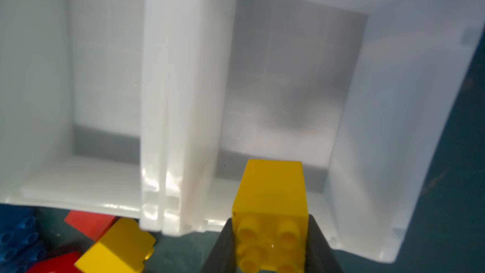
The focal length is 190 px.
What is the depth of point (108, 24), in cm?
14.0
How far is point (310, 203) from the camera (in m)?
0.16
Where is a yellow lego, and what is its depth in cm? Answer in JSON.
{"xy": [270, 212], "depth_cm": 7.6}
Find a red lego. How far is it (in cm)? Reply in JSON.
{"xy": [91, 224], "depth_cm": 16.4}
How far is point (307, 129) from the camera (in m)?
0.16
